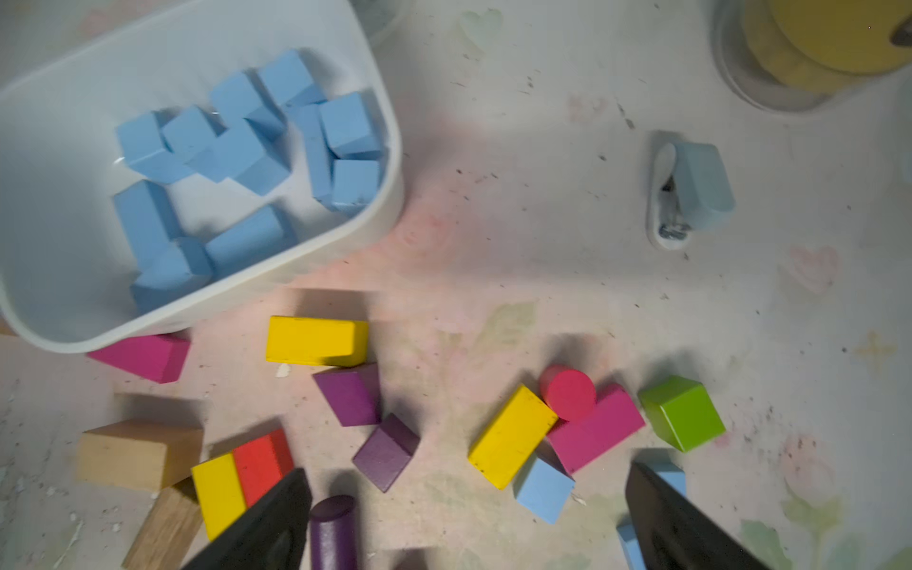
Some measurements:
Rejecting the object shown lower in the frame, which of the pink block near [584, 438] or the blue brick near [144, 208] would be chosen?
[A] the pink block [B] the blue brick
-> B
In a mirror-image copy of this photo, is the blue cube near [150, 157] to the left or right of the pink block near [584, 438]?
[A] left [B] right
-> B
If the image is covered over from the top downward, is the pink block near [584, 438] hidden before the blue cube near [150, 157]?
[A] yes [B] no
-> B
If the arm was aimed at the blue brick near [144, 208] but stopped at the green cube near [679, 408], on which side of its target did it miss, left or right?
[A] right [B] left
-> A
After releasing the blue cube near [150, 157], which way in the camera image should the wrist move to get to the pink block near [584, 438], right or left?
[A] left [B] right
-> B
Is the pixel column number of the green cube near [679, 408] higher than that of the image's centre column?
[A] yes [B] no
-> A
